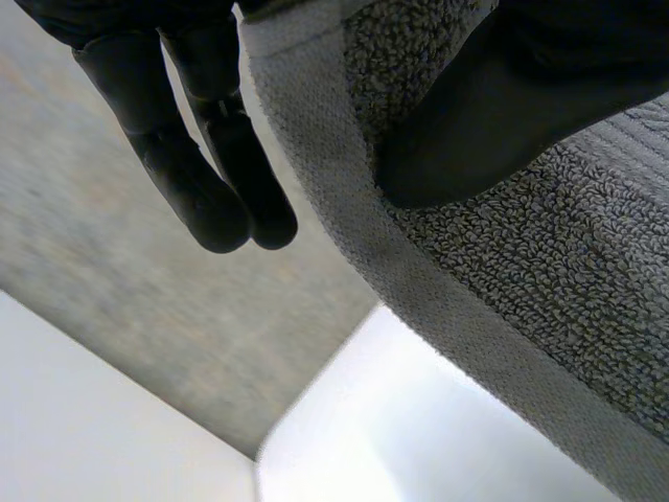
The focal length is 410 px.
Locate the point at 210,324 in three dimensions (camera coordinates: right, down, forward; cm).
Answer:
(-18.4, 10.4, 60.5)

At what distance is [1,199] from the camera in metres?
0.52

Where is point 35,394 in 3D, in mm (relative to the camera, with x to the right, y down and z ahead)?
(-321, 150, 435)

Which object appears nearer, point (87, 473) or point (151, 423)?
point (87, 473)

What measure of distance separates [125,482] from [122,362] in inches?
7.91

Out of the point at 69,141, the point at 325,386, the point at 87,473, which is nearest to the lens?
the point at 87,473

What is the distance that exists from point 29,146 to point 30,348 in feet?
0.83

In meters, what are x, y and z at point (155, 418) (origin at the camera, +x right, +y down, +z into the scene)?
(-0.239, 0.218, 0.541)

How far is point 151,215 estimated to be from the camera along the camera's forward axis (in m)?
0.56

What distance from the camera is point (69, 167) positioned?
1.738ft

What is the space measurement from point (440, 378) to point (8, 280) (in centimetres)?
55.7

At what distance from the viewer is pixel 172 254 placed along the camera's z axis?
0.58 meters

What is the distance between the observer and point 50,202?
531 mm

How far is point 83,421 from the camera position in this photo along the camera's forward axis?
1.473 ft

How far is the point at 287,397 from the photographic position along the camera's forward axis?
0.65 metres

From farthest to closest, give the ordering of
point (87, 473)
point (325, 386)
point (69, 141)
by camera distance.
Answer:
point (325, 386), point (69, 141), point (87, 473)

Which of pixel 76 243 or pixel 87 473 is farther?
pixel 76 243

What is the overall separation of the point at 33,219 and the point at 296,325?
15.05 inches

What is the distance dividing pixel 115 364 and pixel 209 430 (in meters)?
0.17

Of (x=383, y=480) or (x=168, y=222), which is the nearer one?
(x=383, y=480)

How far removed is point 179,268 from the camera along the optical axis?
0.58m

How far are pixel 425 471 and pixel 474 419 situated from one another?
0.213ft

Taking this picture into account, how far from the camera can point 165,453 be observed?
498mm
